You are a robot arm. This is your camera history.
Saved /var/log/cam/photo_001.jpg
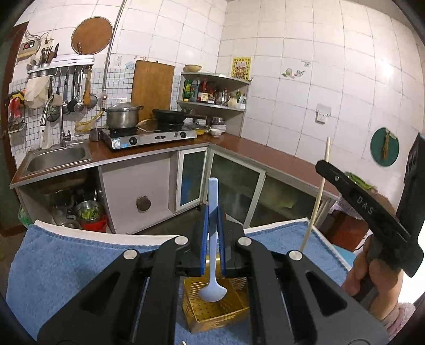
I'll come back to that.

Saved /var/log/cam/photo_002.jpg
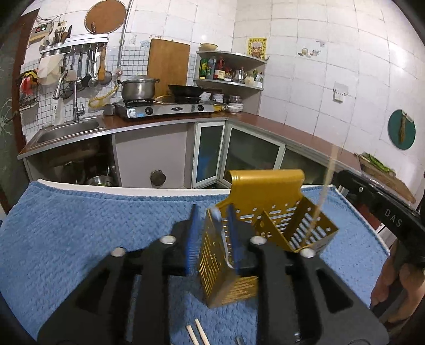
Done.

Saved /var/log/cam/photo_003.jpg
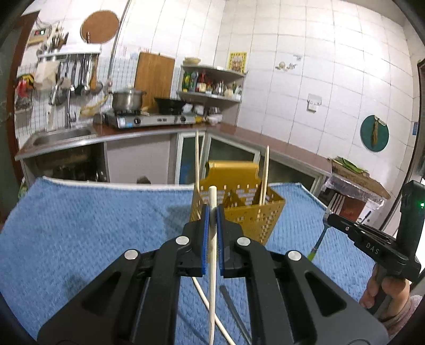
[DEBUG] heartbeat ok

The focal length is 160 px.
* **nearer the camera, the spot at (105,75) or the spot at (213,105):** the spot at (105,75)
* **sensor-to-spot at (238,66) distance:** 171.3cm
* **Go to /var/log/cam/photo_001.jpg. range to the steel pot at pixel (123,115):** 93.5cm
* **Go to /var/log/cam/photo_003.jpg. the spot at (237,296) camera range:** 20.8cm
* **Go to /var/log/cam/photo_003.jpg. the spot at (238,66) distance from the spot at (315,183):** 160.2cm
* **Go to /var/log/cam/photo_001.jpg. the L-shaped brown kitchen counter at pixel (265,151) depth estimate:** 143.8cm
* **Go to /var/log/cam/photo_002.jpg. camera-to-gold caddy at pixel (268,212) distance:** 20.0cm
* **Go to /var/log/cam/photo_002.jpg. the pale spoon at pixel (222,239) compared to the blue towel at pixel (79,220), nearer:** the pale spoon
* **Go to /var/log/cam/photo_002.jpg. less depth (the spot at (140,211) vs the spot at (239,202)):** the spot at (239,202)
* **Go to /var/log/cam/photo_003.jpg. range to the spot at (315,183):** 95.7cm
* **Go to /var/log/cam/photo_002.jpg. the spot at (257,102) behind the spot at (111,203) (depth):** 138.1cm
